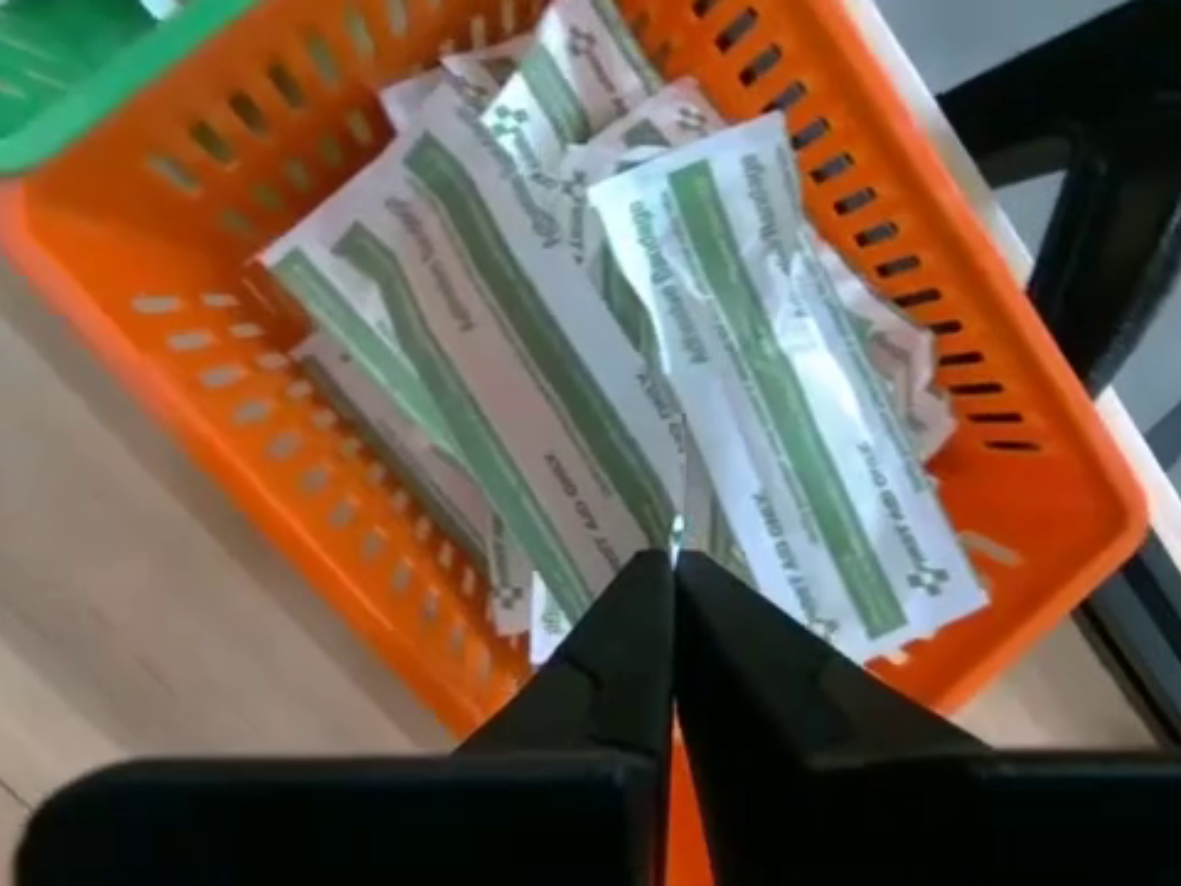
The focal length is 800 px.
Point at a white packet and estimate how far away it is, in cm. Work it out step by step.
Pixel: (837, 518)
Edge pixels: (681, 149), (895, 652)
Span in pixels = √((895 − 681)² + (652 − 149)²) = 547 px
Actual span ≈ 9.2 cm
Depth = focal length × actual span / span in pixels = 800 × 9.2 / 547 = 13.5 cm
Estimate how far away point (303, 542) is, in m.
0.110
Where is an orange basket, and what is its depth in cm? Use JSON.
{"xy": [136, 222], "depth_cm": 11.8}
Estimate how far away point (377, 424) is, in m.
0.151
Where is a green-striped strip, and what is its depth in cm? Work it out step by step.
Pixel: (699, 205)
Edge pixels: (684, 167), (885, 632)
Span in pixels = √((885 − 684)² + (632 − 167)²) = 507 px
Actual span ≈ 8.5 cm
Depth = focal length × actual span / span in pixels = 800 × 8.5 / 507 = 13.4 cm
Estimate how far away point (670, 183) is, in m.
0.127
